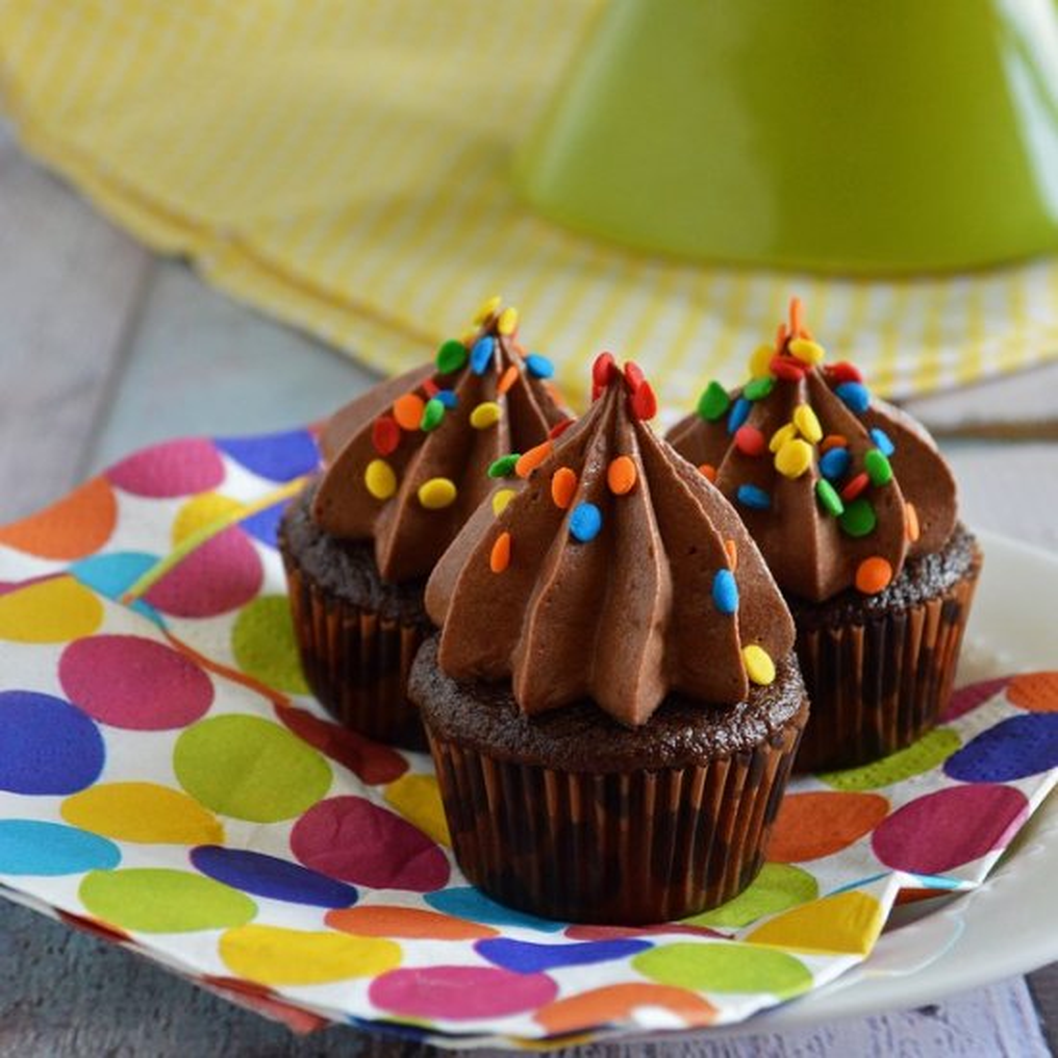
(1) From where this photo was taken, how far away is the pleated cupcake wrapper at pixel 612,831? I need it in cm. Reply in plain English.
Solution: In this image, the depth of the pleated cupcake wrapper at pixel 612,831 is roughly 50.1 cm.
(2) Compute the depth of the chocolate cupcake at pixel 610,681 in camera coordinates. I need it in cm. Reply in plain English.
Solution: The distance between the lens and the chocolate cupcake at pixel 610,681 is 49.5 cm.
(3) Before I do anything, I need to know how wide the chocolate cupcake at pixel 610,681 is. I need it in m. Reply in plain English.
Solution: The real width of the chocolate cupcake at pixel 610,681 is roughly 0.065 m.
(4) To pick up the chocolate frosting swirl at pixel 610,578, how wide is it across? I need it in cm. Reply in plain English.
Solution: The chocolate frosting swirl at pixel 610,578 is roughly 5.8 cm across.
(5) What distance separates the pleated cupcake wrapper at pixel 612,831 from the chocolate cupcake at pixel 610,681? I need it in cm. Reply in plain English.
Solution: A straight line from the pleated cupcake wrapper at pixel 612,831 to the chocolate cupcake at pixel 610,681 would be 2.6 cm long.
